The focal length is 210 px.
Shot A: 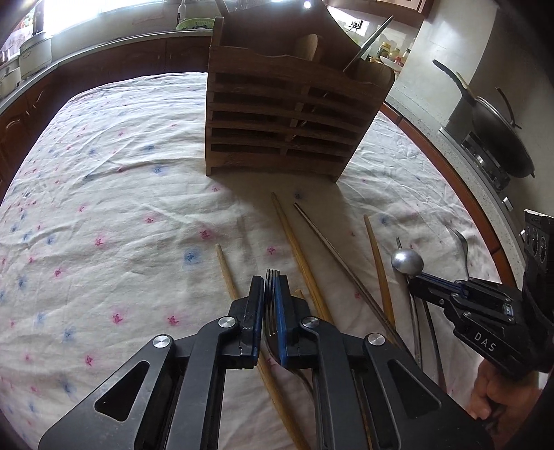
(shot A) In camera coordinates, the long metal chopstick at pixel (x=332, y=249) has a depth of 0.165 m.
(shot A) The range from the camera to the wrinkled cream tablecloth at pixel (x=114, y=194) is 0.151 m.
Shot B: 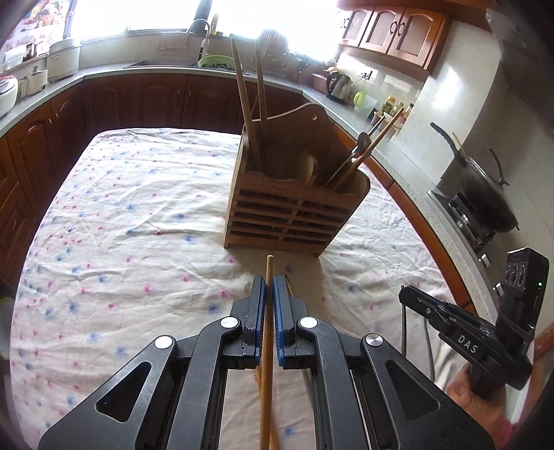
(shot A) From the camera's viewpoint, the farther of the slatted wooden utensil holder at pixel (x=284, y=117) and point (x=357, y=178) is point (x=357, y=178).
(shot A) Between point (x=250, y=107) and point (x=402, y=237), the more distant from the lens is point (x=402, y=237).
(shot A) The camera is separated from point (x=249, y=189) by 0.185 m.
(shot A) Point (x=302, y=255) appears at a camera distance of 0.156 m.
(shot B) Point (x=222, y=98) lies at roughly 1.082 m from the camera.
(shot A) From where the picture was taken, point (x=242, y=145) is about 0.171 m away.
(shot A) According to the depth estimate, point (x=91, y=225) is 0.130 m from the camera.
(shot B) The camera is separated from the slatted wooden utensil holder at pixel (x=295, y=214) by 0.237 m.
